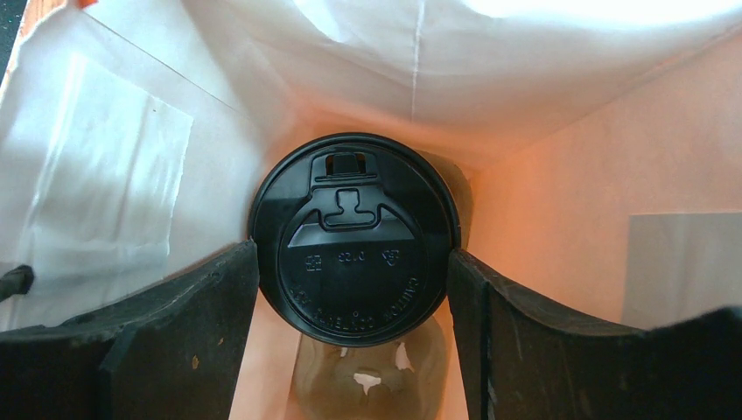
Q1. camera to the black lid distance pls
Roughly is fine. Tell me briefly.
A1. Estimated at 14 cm.

Q2. For a 4 cm opening, is the black lid narrow enough?
A2. no

